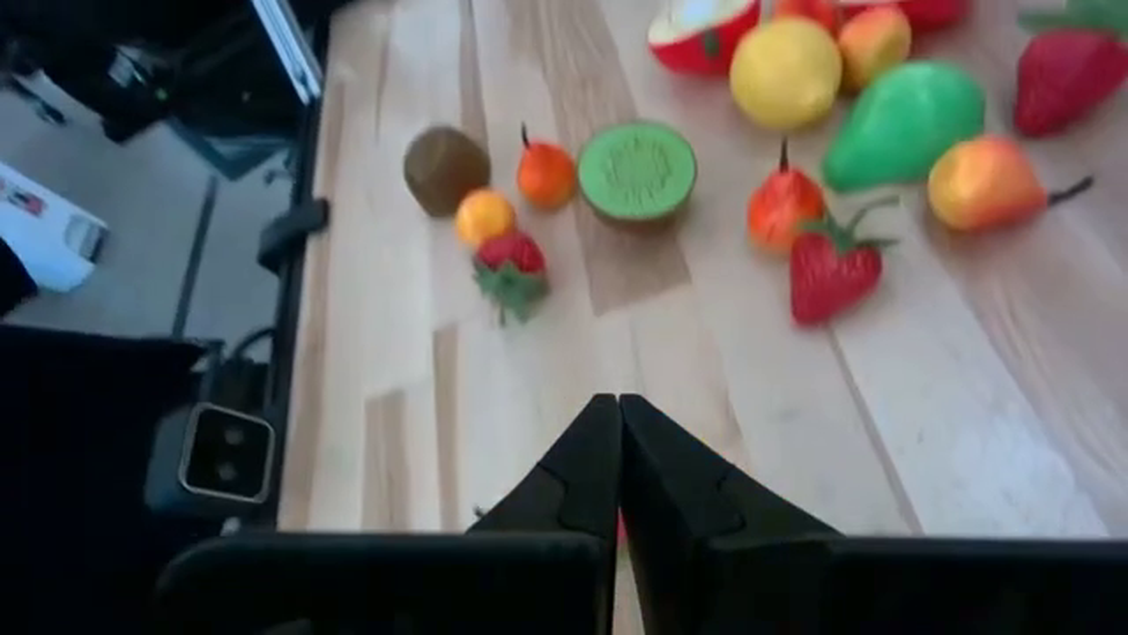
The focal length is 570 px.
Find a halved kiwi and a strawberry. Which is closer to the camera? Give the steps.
Halved kiwi: pixel (637, 157), depth ≈ 24.7 cm
Strawberry: pixel (836, 261), depth ≈ 19.5 cm
Depths: 19.5 < 24.7
Answer: strawberry
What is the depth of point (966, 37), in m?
0.242
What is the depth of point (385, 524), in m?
0.260
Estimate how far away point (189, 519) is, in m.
0.262
